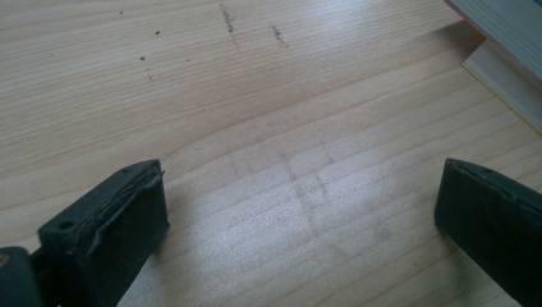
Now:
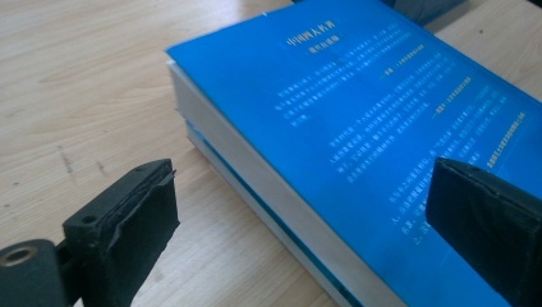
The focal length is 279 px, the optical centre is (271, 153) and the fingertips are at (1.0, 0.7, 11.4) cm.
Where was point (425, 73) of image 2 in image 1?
out of view
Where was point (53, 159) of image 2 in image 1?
[209, 11]
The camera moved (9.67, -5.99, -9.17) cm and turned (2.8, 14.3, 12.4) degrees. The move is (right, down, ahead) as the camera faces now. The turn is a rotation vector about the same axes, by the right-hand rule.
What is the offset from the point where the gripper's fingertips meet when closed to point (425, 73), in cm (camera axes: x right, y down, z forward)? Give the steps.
In image 1: out of view, so can't triangulate
Depth by eye ~ 18.0 cm
Right of the camera = (x - centre x) * depth / focal length = (425 - 271) * 18.0 / 279 = 9.9 cm
Down from the camera = (y - centre y) * depth / focal length = (73 - 153) * 18.0 / 279 = -5.2 cm
Offset = (right, down, depth) - fingertips = (9.9, -5.2, 18.0) - (1.0, 0.7, 11.4) = (8.9, -5.9, 6.6) cm
Between the fingers? no
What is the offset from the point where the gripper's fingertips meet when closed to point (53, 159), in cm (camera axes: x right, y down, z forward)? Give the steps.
In image 1: (209, 11)
Lens distortion: small
Corrected for the turn = (209, 11) rotated by (-2.8, -14.3, -12.4) degrees = (101, 39)
Disparity in y = 39 - 159 = -120 px
Pixels from centre = 39 - 153 = -114 px
Depth = (focal length * move down - pixels from centre * move ahead) / disparity = (279 * (-5.99) - (-114) * (-9.17)) / (-120) = (-1671.21 - 1045.38) / (-120) = -2716.59 / (-120) = 22.6 cm
Right of the camera ~ -17.9 cm
Down from the camera ~ 0.5 cm
Offset = (right, down, depth) - fingertips = (-17.9, 0.5, 22.6) - (1.0, 0.7, 11.4) = (-18.9, -0.2, 11.2) cm
Between the fingers? no
